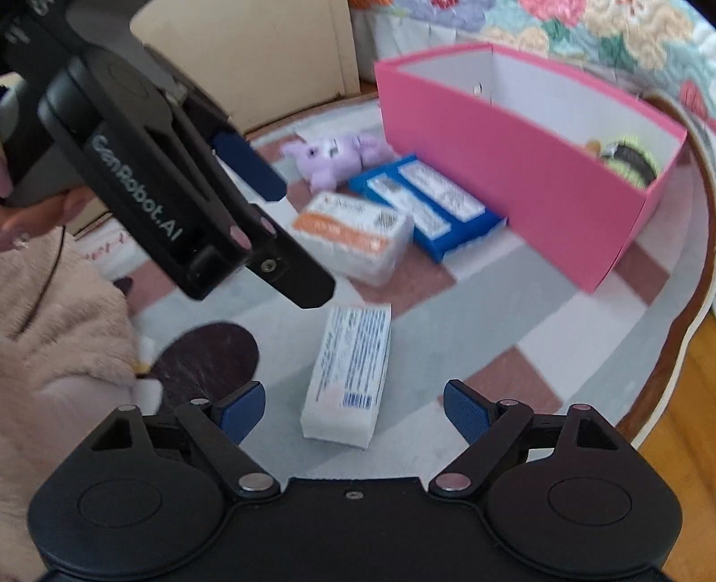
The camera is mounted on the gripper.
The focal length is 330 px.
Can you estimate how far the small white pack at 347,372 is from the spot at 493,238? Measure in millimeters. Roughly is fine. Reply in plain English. That's roughly 175 millimetres.
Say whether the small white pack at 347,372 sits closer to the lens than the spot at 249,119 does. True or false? True
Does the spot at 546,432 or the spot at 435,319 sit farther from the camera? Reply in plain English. The spot at 435,319, by depth.
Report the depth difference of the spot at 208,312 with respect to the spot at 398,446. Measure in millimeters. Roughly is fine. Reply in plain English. Roughly 72 millimetres farther from the camera.
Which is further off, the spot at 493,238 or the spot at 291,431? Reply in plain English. The spot at 493,238 lies farther out.
